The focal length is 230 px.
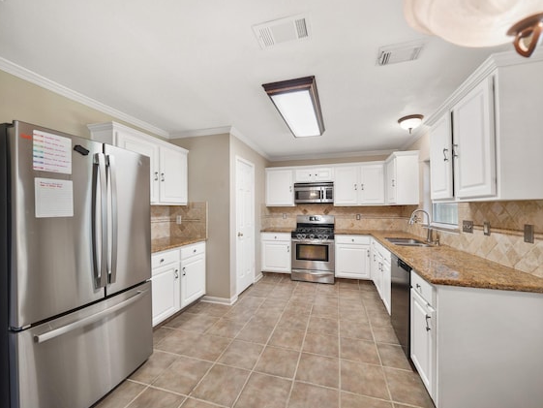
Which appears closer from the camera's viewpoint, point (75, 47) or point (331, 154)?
point (75, 47)

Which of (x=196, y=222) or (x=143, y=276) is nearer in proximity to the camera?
(x=143, y=276)

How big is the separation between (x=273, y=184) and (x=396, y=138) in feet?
7.72

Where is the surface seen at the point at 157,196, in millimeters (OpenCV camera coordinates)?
(-1373, -95, 2763)

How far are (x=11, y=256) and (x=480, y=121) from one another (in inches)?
113

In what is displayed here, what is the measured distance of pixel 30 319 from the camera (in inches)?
49.8

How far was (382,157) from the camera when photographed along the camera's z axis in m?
4.42

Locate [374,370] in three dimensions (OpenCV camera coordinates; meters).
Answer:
(0.86, 1.38, 1.90)

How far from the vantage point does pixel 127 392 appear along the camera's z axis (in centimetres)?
171

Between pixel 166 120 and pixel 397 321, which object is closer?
pixel 397 321

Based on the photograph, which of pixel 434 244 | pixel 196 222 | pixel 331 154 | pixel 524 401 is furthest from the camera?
pixel 331 154

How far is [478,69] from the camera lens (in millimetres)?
1415

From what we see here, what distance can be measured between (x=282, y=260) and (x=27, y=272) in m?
3.51

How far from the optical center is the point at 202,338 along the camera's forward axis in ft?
7.81

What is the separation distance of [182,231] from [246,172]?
1.35 meters

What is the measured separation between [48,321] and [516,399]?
9.02ft

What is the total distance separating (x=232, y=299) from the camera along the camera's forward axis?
322 centimetres

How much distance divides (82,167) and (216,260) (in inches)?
81.4

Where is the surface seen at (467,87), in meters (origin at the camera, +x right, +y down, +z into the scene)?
(1.36, -0.81, 1.57)

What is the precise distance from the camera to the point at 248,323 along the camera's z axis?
269 cm

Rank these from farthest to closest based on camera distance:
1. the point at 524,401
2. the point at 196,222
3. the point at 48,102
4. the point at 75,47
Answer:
the point at 196,222 > the point at 48,102 > the point at 75,47 > the point at 524,401

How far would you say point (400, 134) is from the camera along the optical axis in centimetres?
348

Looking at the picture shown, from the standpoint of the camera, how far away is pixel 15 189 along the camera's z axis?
1.22 meters
